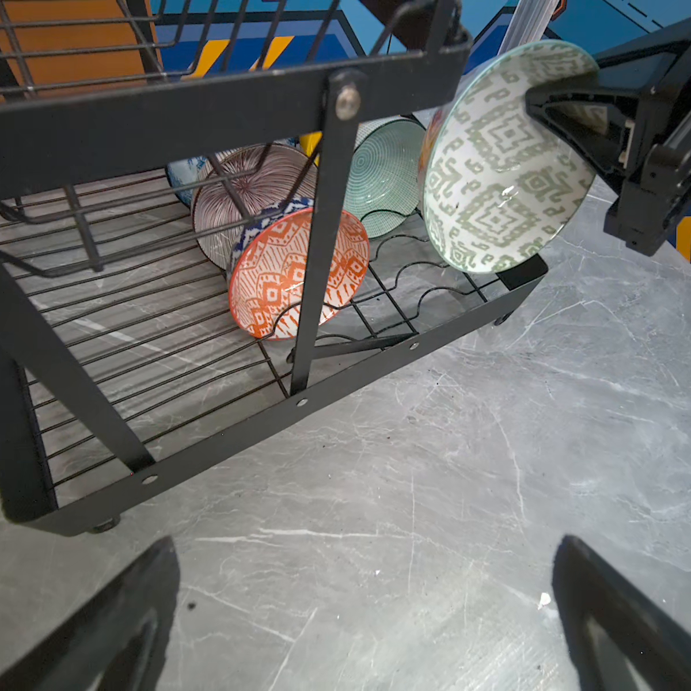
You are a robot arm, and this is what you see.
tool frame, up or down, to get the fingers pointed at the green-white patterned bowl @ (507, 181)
up
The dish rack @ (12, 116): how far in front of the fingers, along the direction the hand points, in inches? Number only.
0.9
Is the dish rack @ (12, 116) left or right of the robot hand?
left
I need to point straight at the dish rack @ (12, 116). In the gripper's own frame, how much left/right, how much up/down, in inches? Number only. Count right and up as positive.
-2.6, 3.5
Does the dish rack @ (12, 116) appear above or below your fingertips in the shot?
above
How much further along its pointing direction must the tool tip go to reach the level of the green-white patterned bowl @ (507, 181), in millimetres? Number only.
221
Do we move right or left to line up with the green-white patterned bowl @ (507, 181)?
right
